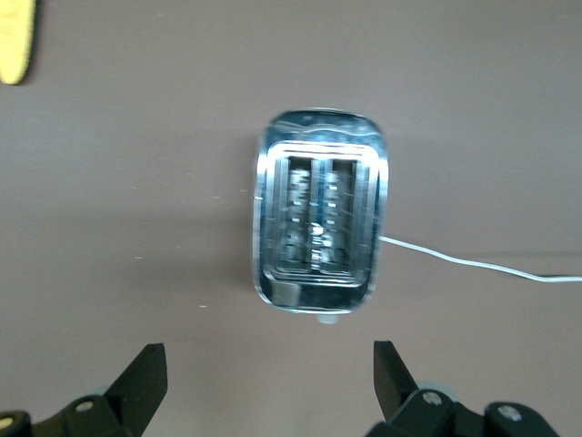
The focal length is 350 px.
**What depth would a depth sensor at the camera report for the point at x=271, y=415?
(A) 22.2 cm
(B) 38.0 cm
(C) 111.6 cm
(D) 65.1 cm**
(D) 65.1 cm

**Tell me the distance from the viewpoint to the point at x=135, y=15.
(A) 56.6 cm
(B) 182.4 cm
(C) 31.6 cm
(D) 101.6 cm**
(A) 56.6 cm

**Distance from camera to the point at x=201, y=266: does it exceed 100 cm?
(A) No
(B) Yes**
(A) No

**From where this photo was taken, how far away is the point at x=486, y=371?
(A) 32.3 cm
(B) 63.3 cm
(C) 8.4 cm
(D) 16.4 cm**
(B) 63.3 cm

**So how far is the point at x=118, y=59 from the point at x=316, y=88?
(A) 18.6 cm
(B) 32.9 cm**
(B) 32.9 cm

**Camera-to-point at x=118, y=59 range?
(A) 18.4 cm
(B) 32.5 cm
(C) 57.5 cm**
(C) 57.5 cm

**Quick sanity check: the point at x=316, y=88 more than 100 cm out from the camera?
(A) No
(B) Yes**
(A) No

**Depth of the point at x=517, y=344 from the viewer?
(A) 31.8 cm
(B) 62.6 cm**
(B) 62.6 cm

